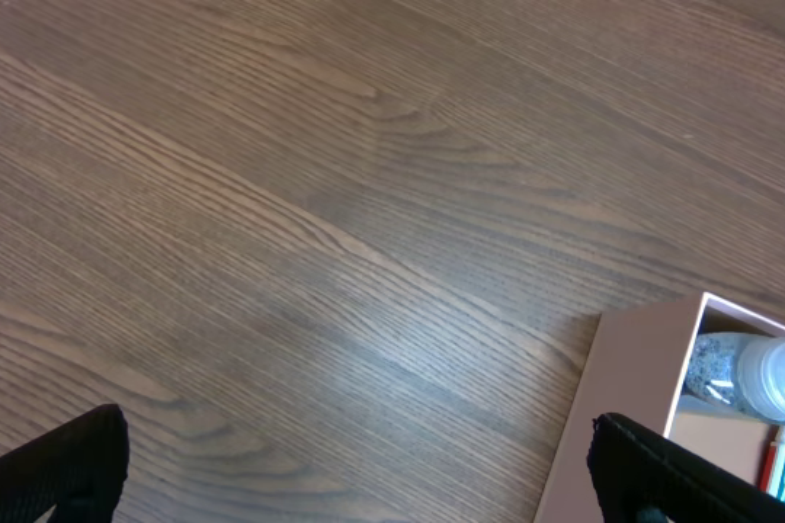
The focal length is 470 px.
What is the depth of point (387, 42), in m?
0.407
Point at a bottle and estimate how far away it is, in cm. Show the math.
Position in the image: (758, 375)
Opposite edges: (753, 415), (762, 336)
Size in pixels = √((762 - 753)² + (415 - 336)²) = 80 px
Real size ≈ 4.2 cm
Distance from the camera = focal length · real size / size in pixels = 470 · 4.2 / 80 = 24.7 cm
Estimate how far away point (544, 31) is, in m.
0.425
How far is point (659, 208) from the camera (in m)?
0.394
